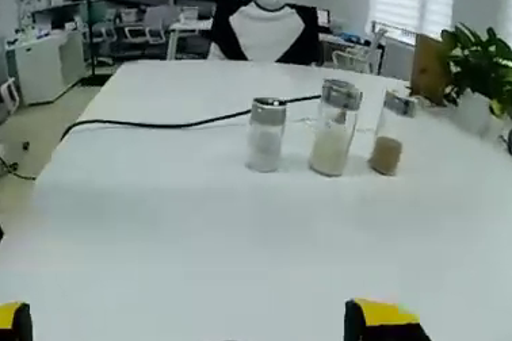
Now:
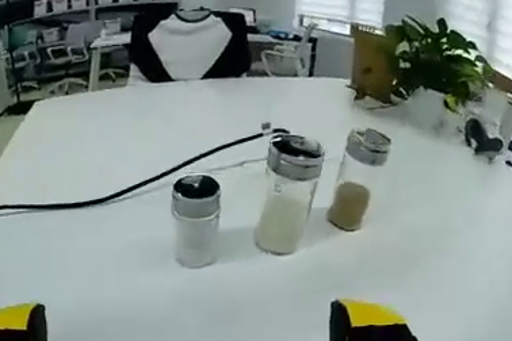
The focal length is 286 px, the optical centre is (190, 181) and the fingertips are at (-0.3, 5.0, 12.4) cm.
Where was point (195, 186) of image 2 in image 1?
[269, 101]
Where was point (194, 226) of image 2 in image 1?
[264, 136]
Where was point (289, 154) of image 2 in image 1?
[337, 87]
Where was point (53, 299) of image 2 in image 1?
[142, 180]
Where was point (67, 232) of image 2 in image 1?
[157, 141]
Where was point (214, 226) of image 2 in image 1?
[279, 142]
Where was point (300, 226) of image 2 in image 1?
[344, 155]
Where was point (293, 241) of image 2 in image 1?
[338, 167]
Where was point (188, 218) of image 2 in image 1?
[261, 126]
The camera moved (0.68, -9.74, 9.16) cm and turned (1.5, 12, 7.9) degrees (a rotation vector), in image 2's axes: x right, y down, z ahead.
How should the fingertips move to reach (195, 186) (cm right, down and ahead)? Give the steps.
Same point in image 1: (269, 101)
Lens distortion: small
Corrected for the turn = (269, 101) rotated by (-1.5, -12, -7.9) degrees = (196, 106)
Disparity in y = 106 - 186 = -80 px
Pixels from centre = 106 - 181 = -75 px
Depth = (focal length * move down - pixels from centre * move ahead) / disparity = (286 * (-9.74) - (-75) * 9.16) / (-80) = (-2785.64 - (-687)) / (-80) = -2098.64 / (-80) = 26.2 cm
Right of the camera = (x - centre x) * depth / focal length = (195 - 190) * 26.2 / 286 = 0.5 cm
Down from the camera = (y - centre y) * depth / focal length = (186 - 181) * 26.2 / 286 = 0.5 cm
Offset = (right, down, depth) - fingertips = (0.5, 0.5, 26.2) - (-0.3, 5.0, 12.4) = (0.8, -4.5, 13.8) cm
Between the fingers? no
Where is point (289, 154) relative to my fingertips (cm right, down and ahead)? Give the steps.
Same point in image 1: (337, 87)
Lens distortion: too large to triangulate
Depth ~ 23.8 cm
Right of the camera ~ 8.6 cm
Down from the camera ~ -2.3 cm
Offset = (right, down, depth) - fingertips = (8.6, -2.3, 23.8) - (-0.3, 5.0, 12.4) = (8.9, -7.3, 11.4) cm
Between the fingers? no
